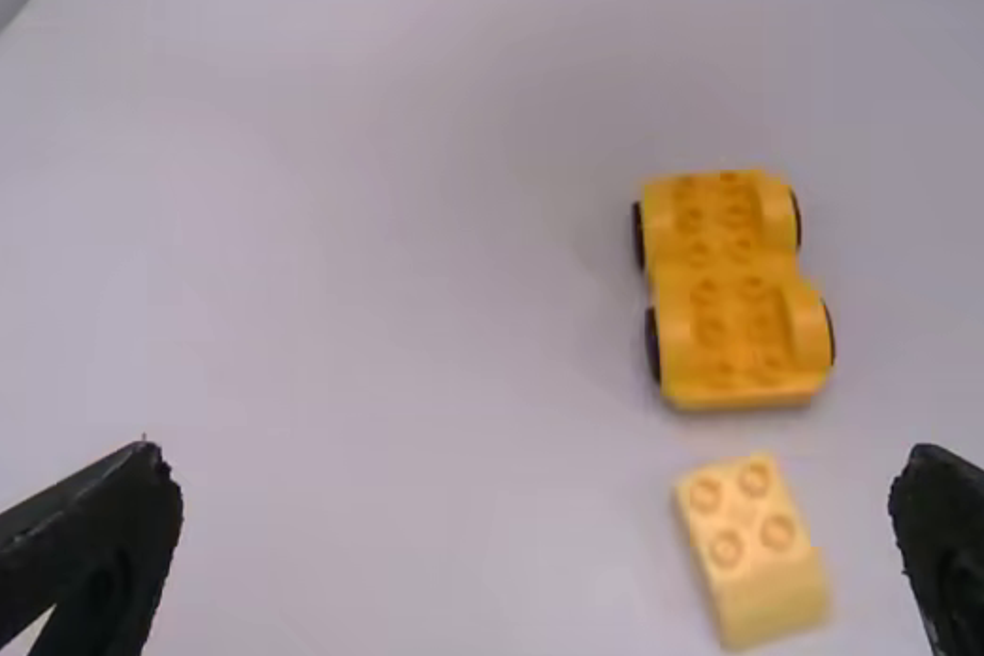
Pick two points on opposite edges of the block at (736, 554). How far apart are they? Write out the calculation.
Physical span ≈ 3.4 cm
Endpoints: (693, 571), (805, 529)
Span in the image = √((805 − 693)² + (571 − 529)²) = 120 px
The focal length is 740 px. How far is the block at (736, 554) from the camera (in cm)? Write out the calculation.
Depth = focal length × physical span / span in the image = 740 × 3.4 / 120 = 21.0 cm
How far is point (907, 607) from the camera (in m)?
0.215
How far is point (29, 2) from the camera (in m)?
0.477
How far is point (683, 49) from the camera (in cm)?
36.6
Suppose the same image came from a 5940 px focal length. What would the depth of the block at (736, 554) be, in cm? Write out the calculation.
Depth = focal length × physical span / span in the image = 5940 × 3.4 / 120 = 168.3 cm
